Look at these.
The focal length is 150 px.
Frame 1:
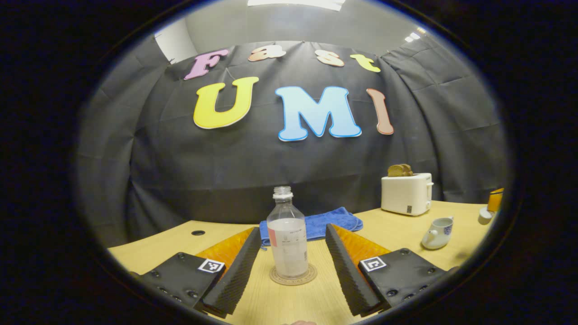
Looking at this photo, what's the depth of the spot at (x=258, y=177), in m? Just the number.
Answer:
0.54
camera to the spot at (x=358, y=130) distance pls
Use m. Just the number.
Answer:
0.59
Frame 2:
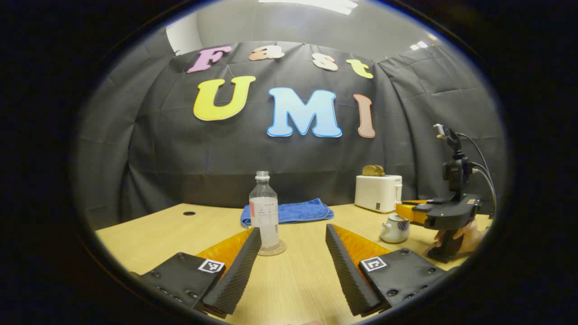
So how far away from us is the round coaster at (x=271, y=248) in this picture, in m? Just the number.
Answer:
0.29
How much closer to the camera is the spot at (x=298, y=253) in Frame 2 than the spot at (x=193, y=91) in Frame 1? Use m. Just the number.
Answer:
0.29
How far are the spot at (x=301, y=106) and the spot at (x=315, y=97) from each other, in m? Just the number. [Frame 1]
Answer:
0.10
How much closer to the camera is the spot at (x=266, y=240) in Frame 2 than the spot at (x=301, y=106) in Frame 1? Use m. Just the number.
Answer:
0.29
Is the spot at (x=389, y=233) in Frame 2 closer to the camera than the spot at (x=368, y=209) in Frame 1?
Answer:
Yep.
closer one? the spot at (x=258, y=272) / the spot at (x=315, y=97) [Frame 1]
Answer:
spot at (x=258, y=272)
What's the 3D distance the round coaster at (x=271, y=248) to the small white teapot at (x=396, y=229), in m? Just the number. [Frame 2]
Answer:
0.31
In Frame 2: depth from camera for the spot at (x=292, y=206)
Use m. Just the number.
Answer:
0.60
